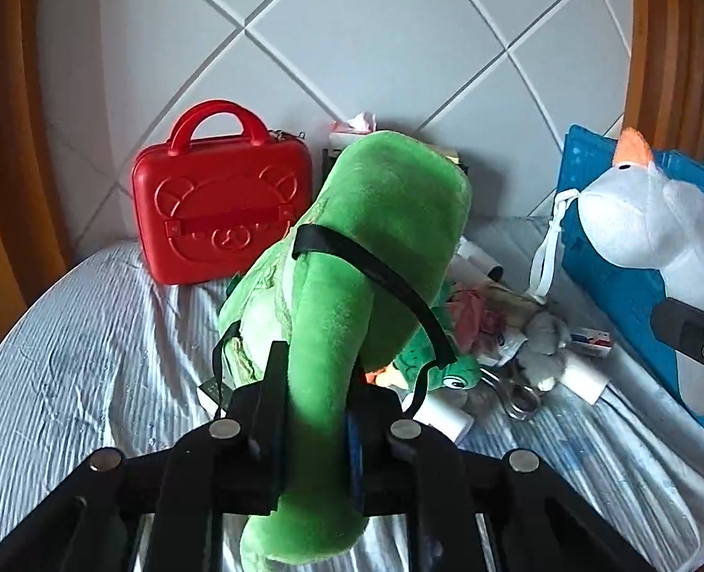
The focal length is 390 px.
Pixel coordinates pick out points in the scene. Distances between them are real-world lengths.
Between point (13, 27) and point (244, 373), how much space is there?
0.78 meters

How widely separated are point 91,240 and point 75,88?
0.36 metres

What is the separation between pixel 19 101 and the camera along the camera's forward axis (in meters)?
0.46

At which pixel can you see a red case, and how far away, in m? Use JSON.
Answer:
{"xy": [217, 207], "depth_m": 0.567}

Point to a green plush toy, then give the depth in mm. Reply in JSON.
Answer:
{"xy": [364, 270], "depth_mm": 110}

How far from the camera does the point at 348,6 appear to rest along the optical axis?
24.61 inches

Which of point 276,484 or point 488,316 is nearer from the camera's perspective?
point 276,484

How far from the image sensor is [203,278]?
2.050 ft

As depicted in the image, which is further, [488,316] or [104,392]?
[488,316]

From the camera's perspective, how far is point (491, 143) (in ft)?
2.85

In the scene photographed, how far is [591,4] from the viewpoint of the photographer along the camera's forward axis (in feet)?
2.27

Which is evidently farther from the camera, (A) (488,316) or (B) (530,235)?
(B) (530,235)

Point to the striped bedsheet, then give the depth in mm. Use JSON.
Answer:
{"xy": [72, 365], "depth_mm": 449}

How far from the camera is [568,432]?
0.43 metres

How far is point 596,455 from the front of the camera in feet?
1.29

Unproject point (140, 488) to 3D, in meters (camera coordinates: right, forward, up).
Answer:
(-0.041, 0.062, -0.042)

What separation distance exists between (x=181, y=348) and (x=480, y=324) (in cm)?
42.2

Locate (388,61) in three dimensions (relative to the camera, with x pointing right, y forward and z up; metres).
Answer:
(0.087, 0.709, 0.461)

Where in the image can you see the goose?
(667,231)

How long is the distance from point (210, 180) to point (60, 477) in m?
0.47

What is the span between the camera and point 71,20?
483mm
